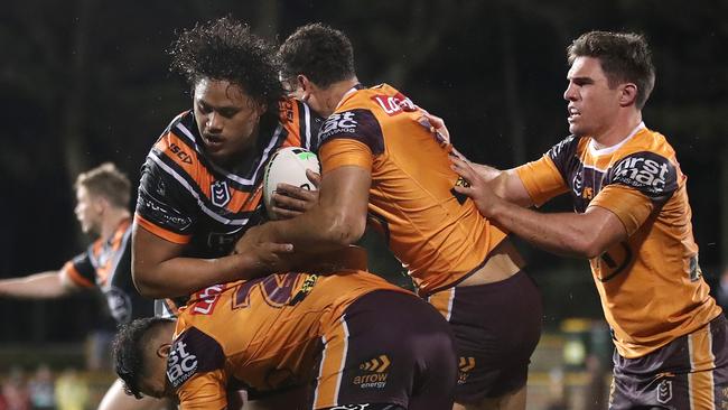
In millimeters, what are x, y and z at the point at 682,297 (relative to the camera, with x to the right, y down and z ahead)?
(1213, 352, 9242)

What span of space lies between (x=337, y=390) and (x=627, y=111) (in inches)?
75.8

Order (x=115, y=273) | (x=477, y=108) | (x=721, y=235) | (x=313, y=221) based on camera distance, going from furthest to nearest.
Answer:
(x=721, y=235), (x=477, y=108), (x=115, y=273), (x=313, y=221)

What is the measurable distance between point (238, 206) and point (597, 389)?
10.5 meters

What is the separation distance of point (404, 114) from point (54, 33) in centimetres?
4011

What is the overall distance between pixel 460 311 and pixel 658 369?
79cm

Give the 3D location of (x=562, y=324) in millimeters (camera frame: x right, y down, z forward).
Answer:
(2780, 1668, 33937)

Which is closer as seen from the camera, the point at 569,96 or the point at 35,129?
the point at 569,96

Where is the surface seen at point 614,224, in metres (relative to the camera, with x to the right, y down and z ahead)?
(0.92, 0.07, 8.87)

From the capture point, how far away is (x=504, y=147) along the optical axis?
18547mm

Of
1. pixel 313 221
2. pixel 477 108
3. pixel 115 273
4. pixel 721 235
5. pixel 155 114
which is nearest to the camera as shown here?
pixel 313 221

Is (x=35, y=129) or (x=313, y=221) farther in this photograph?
(x=35, y=129)

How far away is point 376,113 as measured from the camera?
29.8ft

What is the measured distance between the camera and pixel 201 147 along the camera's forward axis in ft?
30.7

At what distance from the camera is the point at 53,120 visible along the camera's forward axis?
4922cm

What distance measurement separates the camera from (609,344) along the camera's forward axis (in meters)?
23.0

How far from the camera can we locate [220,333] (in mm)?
8445

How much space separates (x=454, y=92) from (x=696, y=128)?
151 inches

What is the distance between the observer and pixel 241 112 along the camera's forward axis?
9.30 metres

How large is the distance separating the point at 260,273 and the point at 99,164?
3995cm

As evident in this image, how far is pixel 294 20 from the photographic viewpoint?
140 ft

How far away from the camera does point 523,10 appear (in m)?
36.5

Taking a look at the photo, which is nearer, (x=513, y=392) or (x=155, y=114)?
(x=513, y=392)
